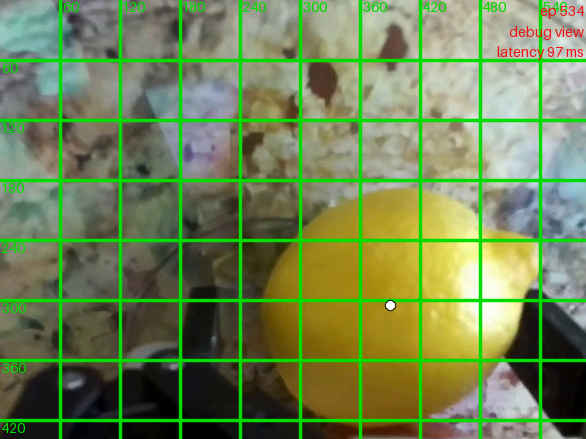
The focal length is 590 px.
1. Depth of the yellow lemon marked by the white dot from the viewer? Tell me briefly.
13.4 centimeters from the camera.
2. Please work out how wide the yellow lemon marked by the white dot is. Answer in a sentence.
That'd be about 6.0 centimeters.
